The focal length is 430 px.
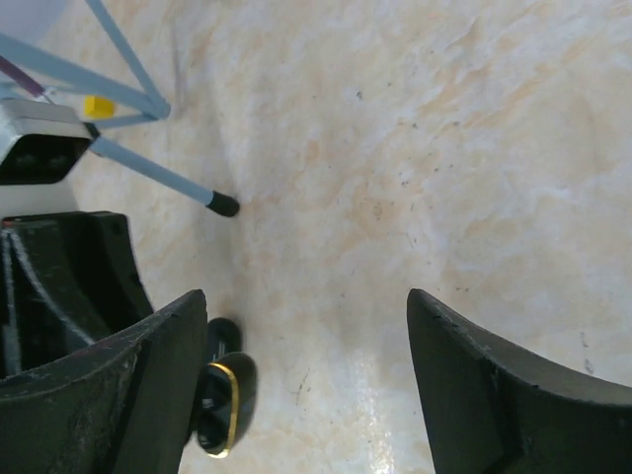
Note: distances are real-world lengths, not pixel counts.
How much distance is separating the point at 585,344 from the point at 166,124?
1.435ft

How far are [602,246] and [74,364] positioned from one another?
0.822 ft

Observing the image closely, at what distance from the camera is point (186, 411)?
124mm

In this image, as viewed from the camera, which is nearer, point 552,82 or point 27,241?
point 27,241

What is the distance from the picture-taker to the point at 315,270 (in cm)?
33.6

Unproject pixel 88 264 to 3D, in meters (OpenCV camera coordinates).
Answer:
(-0.130, 0.016, 0.243)

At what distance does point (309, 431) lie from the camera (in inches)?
12.71

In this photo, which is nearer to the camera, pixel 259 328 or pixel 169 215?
pixel 259 328

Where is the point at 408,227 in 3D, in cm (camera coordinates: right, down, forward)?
(6.4, -0.6, 29.5)

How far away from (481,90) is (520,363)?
23.6 cm

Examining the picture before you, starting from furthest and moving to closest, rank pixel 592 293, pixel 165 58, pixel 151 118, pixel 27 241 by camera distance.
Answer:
1. pixel 165 58
2. pixel 151 118
3. pixel 592 293
4. pixel 27 241

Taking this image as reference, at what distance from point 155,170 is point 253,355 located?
0.173 m

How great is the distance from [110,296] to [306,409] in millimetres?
170

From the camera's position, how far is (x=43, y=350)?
22.0 cm

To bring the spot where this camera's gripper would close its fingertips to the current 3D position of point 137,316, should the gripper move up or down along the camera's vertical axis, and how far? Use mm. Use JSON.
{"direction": "down", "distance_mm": 23}

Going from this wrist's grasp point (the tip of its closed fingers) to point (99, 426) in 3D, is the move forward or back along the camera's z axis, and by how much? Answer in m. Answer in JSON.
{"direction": "back", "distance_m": 0.075}

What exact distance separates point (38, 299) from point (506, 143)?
278 mm

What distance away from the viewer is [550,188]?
247mm

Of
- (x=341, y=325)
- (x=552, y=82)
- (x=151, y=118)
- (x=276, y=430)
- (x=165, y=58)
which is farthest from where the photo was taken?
(x=165, y=58)

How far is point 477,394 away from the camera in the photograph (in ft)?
0.282

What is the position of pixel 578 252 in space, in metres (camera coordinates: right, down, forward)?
(0.146, 0.009, 0.235)

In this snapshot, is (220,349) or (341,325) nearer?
(341,325)

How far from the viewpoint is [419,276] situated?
28.7 centimetres

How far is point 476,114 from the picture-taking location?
0.909ft

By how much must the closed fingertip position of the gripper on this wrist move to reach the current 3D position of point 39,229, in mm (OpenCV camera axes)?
(-134, -25, 62)

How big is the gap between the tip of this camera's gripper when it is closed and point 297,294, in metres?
0.197

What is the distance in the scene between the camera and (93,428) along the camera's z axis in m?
0.072
